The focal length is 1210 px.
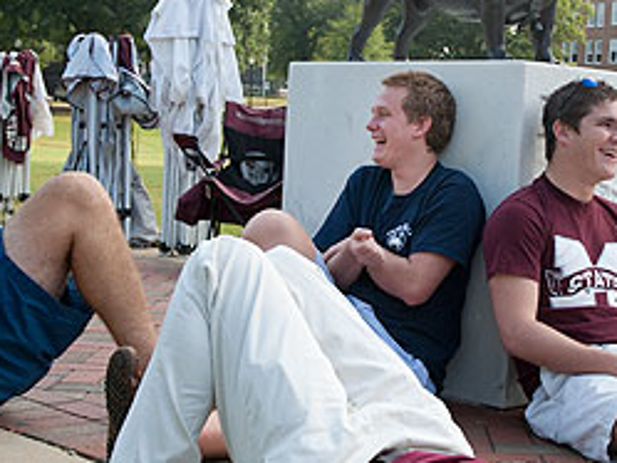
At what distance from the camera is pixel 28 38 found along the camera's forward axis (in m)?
52.0

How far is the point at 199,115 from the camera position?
32.1 ft

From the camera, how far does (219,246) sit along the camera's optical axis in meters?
2.73

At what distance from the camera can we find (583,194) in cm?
418

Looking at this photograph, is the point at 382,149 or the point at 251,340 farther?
the point at 382,149

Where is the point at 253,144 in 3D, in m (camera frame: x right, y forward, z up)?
(-0.36, 8.12, 0.58)

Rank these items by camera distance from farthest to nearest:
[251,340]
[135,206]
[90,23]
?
[90,23] > [135,206] > [251,340]

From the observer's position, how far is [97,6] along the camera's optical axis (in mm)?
49733

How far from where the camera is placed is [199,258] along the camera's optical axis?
2.73 meters

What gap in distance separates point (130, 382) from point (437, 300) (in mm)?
1566

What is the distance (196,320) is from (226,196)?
5.33 meters

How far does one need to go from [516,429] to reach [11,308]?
188 cm

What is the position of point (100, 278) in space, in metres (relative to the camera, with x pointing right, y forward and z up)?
(-0.62, 3.71, -0.14)

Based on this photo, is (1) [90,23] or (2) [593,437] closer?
(2) [593,437]

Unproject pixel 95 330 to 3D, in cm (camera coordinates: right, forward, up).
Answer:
(-110, 638, -51)

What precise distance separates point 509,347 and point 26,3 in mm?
48989

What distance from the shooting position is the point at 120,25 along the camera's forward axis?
1966 inches

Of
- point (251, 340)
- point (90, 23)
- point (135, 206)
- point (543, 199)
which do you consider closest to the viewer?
point (251, 340)

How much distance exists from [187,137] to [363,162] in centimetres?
438

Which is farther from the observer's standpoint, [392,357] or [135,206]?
[135,206]

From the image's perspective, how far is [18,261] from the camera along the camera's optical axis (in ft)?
12.3

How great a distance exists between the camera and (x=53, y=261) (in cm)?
374

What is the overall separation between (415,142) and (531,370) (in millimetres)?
958
